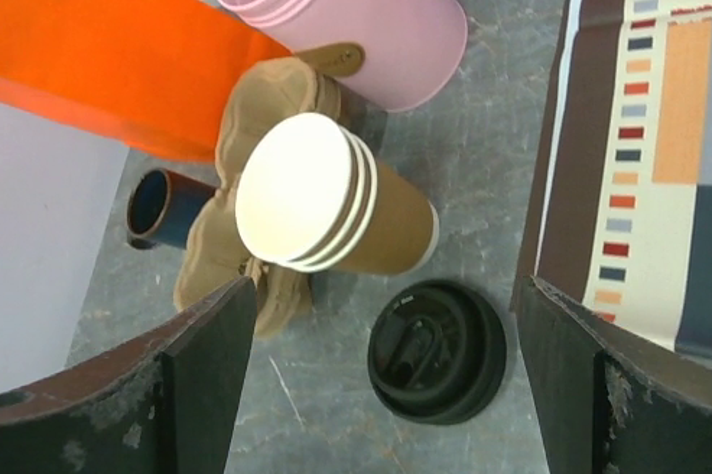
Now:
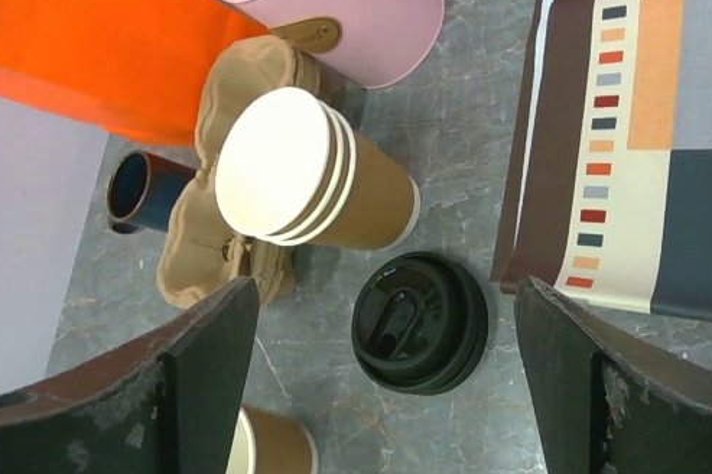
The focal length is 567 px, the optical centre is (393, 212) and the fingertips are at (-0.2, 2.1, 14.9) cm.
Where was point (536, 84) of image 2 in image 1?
[559, 113]
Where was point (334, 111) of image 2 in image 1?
[355, 138]
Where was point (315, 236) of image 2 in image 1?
[334, 263]
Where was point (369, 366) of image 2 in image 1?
[384, 394]
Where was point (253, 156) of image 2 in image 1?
[274, 181]
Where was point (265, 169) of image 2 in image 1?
[285, 194]
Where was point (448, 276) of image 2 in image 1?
[466, 305]
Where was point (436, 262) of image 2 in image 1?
[455, 290]
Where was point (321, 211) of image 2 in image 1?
[341, 238]
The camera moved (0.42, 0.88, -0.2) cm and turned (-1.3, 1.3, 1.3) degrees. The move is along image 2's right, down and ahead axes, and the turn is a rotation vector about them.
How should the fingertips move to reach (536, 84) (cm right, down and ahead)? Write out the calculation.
In image 1: (559, 113)
Lens distortion: small
Without the rotation = (559, 113) rotated by (1.3, -1.3, -1.3) degrees = (543, 97)
Disparity in y = 97 - 84 = 13 px
Pixels from centre = 97 - 212 = -115 px
Depth = (focal length × move down - pixels from centre × move ahead) / disparity = (567 × 0.88 - (-115) × (-0.2)) / 13 = (498.96 - 23) / 13 = 475.96 / 13 = 36.6 cm
Right of the camera = (x - centre x) × depth / focal length = (536 - 393) × 36.6 / 567 = 9.2 cm
Down from the camera = (y - centre y) × depth / focal length = (84 - 212) × 36.6 / 567 = -8.3 cm
From the fingertips = (right, down, depth) - fingertips = (9.2, -8.3, 36.6) - (-0.2, 2.1, 14.9) = (9.4, -10.4, 21.7) cm
If I closed now, would that point be between the fingertips? no
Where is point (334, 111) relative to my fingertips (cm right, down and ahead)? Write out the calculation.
In image 1: (355, 138)
Lens distortion: small
Without the rotation = (355, 138) rotated by (1.3, -1.3, -1.3) degrees = (340, 126)
Disparity in y = 126 - 111 = 15 px
Pixels from centre = 126 - 212 = -86 px
Depth = (focal length × move down - pixels from centre × move ahead) / disparity = (567 × 0.88 - (-86) × (-0.2)) / 15 = (498.96 - 17.2) / 15 = 481.76 / 15 = 32.1 cm
Right of the camera = (x - centre x) × depth / focal length = (334 - 393) × 32.1 / 567 = -3.3 cm
Down from the camera = (y - centre y) × depth / focal length = (111 - 212) × 32.1 / 567 = -5.7 cm
From the fingertips = (right, down, depth) - fingertips = (-3.3, -5.7, 32.1) - (-0.2, 2.1, 14.9) = (-3.1, -7.8, 17.2) cm
If I closed now, would that point be between the fingertips? no
